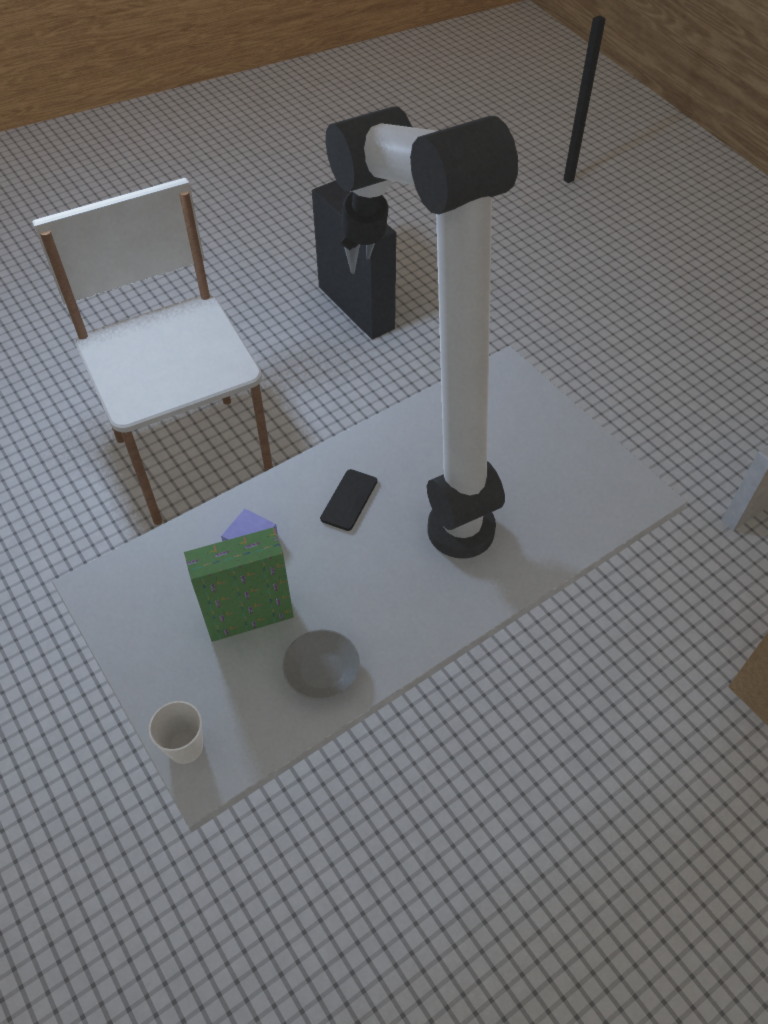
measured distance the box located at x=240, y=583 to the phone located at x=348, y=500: 1.3 feet
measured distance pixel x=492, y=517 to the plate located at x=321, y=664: 1.5 feet
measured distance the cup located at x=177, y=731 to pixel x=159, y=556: 1.3 feet
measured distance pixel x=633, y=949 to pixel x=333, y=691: 3.4 feet
